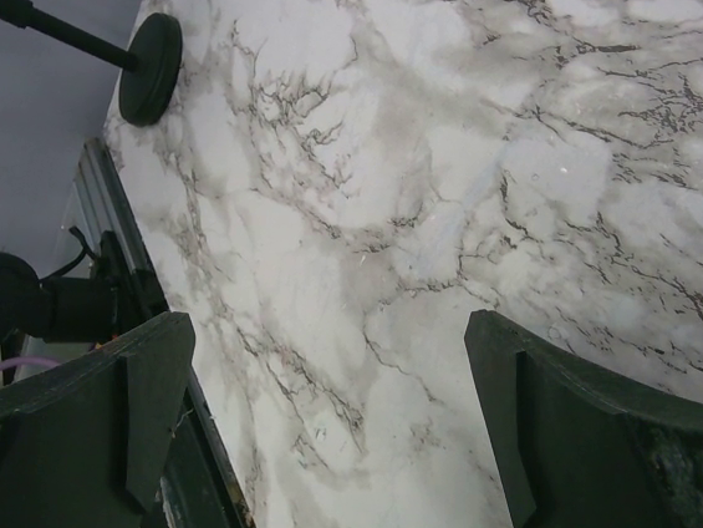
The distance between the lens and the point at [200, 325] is 14.4 inches.
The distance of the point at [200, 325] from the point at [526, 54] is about 11.2 inches.
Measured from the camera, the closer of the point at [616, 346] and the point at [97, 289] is the point at [616, 346].
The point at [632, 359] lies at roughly 6.0 inches from the camera.
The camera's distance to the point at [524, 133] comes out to 7.3 inches.
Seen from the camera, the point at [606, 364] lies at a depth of 6.2 inches.
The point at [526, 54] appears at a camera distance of 7.3 inches.
